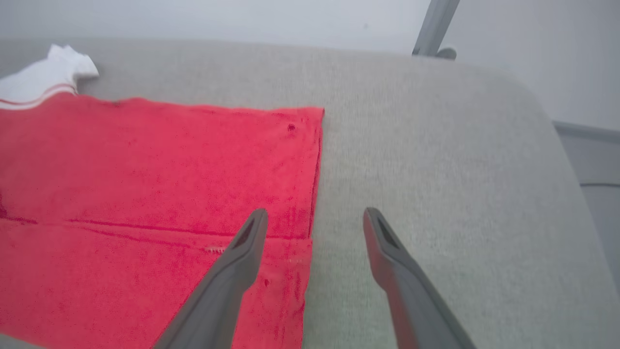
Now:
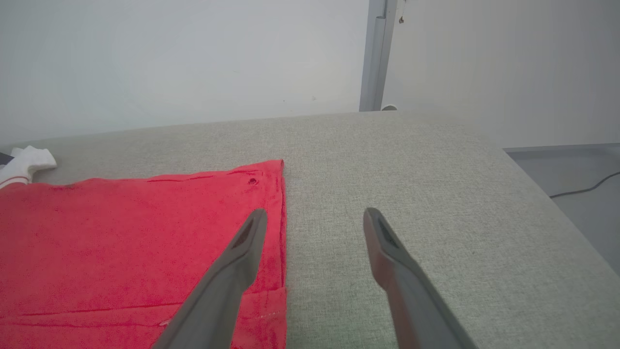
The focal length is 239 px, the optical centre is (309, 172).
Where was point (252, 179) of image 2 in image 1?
[290, 125]
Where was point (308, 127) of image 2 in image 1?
[354, 70]
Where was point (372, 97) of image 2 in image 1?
[431, 33]
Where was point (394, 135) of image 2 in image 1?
[446, 97]
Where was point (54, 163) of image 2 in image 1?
[96, 72]
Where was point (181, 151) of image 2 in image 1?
[220, 78]
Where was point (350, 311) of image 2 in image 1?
[363, 267]
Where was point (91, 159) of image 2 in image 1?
[131, 72]
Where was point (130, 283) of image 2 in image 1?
[179, 208]
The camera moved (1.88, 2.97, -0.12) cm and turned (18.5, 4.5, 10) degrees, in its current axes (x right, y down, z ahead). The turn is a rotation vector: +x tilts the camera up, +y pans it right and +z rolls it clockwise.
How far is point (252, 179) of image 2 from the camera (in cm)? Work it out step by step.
In image 1: (290, 125)
Lens distortion: small
Corrected for the turn = (290, 125) rotated by (-18.5, -4.5, -10) degrees = (270, 208)
Shift in y = 208 - 179 = 29 px
Pixels from centre = 208 - 172 = 36 px
Depth = (focal length * move down - pixels from centre * move ahead) / shift = (239 * 2.97 - 36 * (-0.12)) / 29 = (709.83 - (-4.32)) / 29 = 714.15 / 29 = 24.6 cm
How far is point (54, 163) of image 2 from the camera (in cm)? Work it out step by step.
In image 1: (96, 72)
Lens distortion: too large to triangulate
Depth ≈ 29.5 cm
